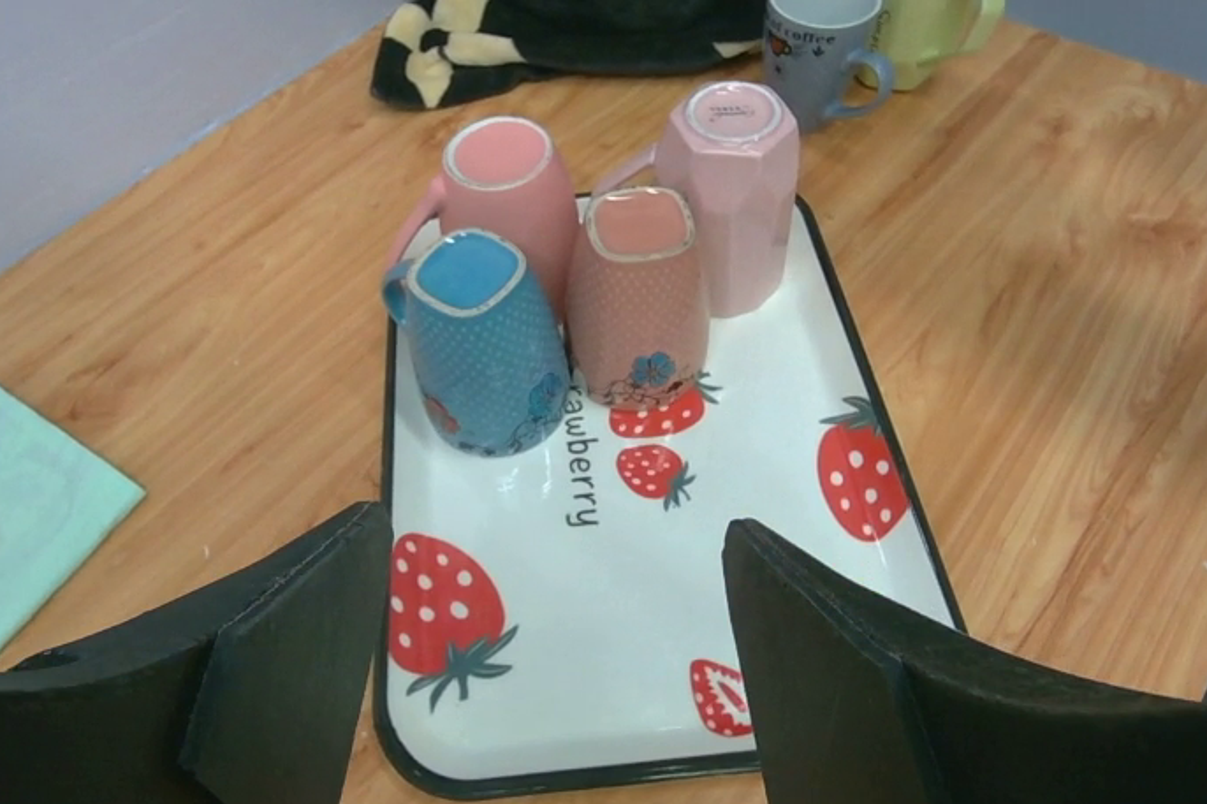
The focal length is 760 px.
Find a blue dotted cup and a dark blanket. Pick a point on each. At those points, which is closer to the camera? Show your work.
Blue dotted cup: pixel (465, 298), depth ≈ 34.2 cm
Dark blanket: pixel (465, 48), depth ≈ 59.0 cm
Compare the depths: 34.2 < 59.0
Answer: blue dotted cup
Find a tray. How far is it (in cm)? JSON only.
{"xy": [593, 699], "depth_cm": 34.6}
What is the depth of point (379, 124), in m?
0.58
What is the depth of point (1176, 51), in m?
0.59
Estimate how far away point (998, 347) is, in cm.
43.1
